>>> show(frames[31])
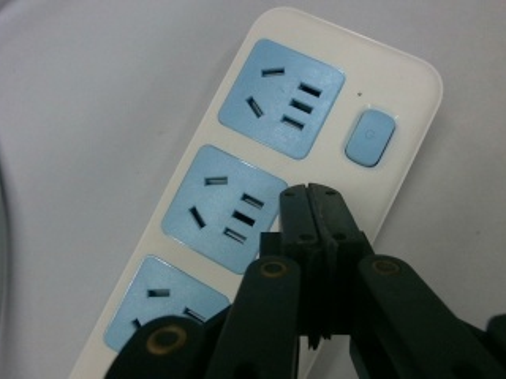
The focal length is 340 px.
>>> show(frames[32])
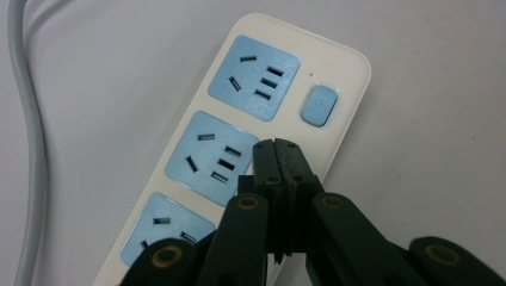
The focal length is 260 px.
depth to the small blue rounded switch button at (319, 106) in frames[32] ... 11.6 cm.
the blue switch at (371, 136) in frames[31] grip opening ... 1.2 cm.
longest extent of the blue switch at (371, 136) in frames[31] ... 1.9 cm.
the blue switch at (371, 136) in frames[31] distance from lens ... 11.2 cm.
